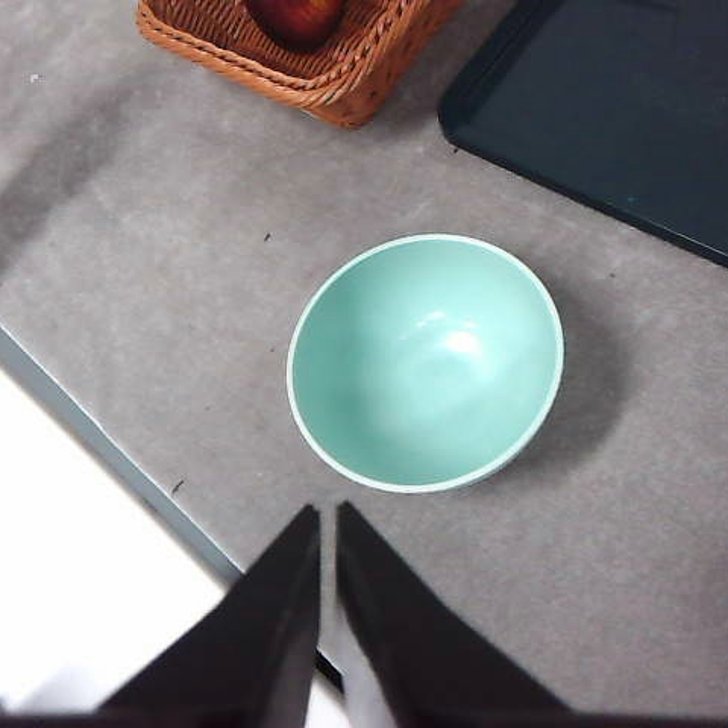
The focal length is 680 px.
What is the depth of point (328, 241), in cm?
40.2
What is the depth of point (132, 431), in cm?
39.8
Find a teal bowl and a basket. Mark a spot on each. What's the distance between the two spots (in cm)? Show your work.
Teal bowl: at (425, 370), depth ≈ 34.9 cm
Basket: at (340, 82), depth ≈ 36.3 cm
Difference across the image ≈ 15.8 cm
Depth difference = 36.3 - 34.9 = 1.4 cm
Distance = √(difference across the image² + depth difference²) = √(15.8² + 1.4²) = 15.9 cm
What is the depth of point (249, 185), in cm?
43.9
